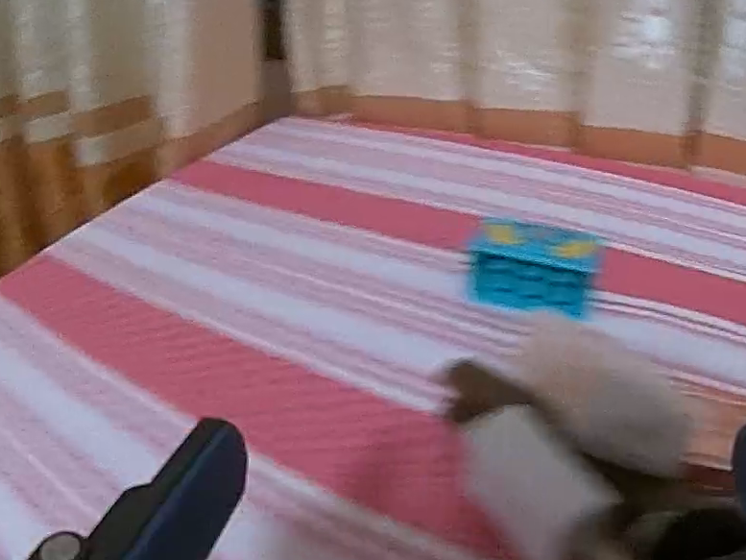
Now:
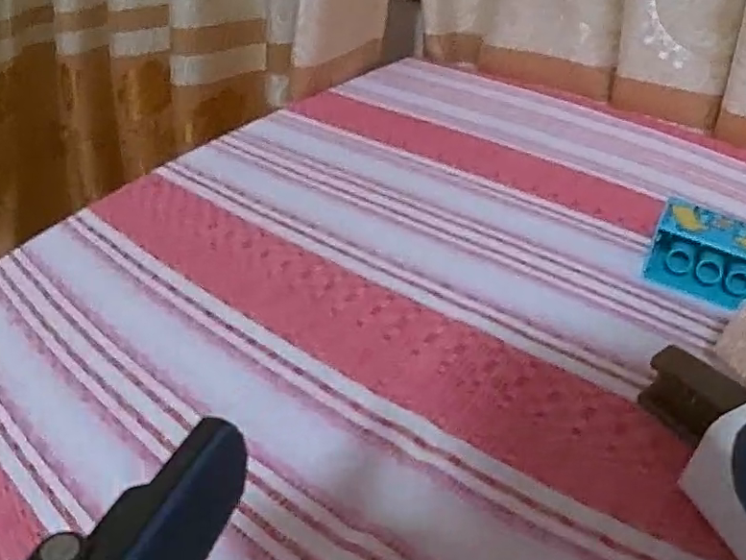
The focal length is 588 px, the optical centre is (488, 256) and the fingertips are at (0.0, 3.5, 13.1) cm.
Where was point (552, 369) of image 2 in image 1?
[368, 395]
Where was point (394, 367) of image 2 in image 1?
[237, 411]
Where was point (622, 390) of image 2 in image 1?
[432, 411]
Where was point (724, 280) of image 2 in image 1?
[543, 290]
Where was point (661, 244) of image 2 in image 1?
[479, 264]
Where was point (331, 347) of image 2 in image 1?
[177, 391]
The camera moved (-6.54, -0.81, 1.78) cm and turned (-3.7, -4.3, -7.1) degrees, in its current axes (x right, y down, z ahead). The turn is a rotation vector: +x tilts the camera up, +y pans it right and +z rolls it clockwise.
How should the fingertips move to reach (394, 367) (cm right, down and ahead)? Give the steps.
Match in image 1: (237, 411)
Lens distortion: too large to triangulate
Estimated depth ~ 21.6 cm
Right of the camera = (x - centre x) * depth / focal length = (394 - 488) * 21.6 / 588 = -3.5 cm
Down from the camera = (y - centre y) * depth / focal length = (367 - 256) * 21.6 / 588 = 4.1 cm
Offset = (right, down, depth) - fingertips = (-3.5, 4.1, 21.6) - (0.0, 3.5, 13.1) = (-3.5, 0.6, 8.5) cm
Between the fingers? no
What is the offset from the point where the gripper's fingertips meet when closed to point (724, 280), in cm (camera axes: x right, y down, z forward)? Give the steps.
Match in image 1: (543, 290)
Lens distortion: too large to triangulate
Estimated depth ~ 26.9 cm
Right of the camera ~ 11.5 cm
Down from the camera ~ 1.2 cm
Offset = (right, down, depth) - fingertips = (11.5, 1.2, 26.9) - (0.0, 3.5, 13.1) = (11.5, -2.3, 13.8) cm
Between the fingers? no
